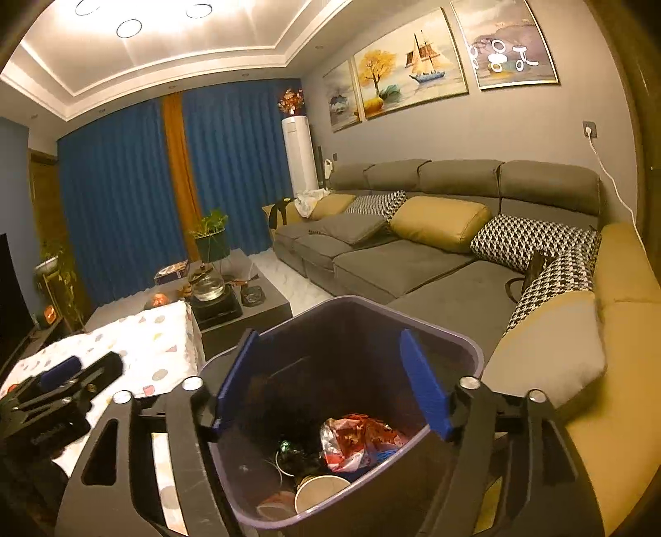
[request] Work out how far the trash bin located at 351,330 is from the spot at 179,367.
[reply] About 27.3 centimeters
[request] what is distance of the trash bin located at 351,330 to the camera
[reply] About 33.4 centimeters
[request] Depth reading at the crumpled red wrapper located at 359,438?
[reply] About 28.7 centimeters
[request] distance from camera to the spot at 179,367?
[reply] About 33.0 centimeters
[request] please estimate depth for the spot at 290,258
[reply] About 230.9 centimeters
